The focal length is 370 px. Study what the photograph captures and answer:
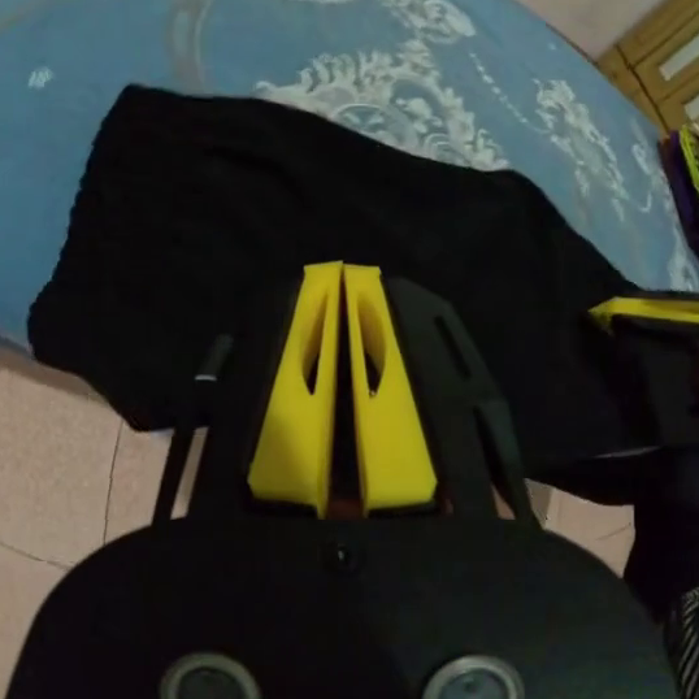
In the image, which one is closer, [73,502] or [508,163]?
[508,163]

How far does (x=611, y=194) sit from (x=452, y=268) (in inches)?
24.39

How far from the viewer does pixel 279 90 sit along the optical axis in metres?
0.365

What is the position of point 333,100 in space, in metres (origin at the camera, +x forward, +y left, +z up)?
(0.395, 0.021, 0.317)

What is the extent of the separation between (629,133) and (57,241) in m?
1.449

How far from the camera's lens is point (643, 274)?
2.120 feet

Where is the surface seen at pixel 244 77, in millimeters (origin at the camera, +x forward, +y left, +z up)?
(347, 129, 323)

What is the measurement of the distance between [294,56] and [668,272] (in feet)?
3.268

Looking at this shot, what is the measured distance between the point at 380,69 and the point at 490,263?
1.122 feet

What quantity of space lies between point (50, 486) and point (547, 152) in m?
1.416

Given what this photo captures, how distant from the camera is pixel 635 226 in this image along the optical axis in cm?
68.2

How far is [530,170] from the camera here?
0.539 m

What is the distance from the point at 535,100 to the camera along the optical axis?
61.0 cm

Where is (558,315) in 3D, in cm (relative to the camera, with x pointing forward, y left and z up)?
(44.4, -28.1, 3.8)

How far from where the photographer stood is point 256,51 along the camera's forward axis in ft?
1.180

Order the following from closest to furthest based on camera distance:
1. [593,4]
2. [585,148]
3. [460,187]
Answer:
1. [460,187]
2. [585,148]
3. [593,4]

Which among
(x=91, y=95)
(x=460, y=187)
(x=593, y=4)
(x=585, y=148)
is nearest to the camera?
(x=91, y=95)

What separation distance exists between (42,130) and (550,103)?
0.947 metres

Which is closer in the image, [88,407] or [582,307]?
[582,307]

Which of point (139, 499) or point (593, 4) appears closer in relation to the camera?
point (139, 499)

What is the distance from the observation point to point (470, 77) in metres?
0.531

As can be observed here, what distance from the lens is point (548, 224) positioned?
1.514ft

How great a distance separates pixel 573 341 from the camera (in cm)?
44.3
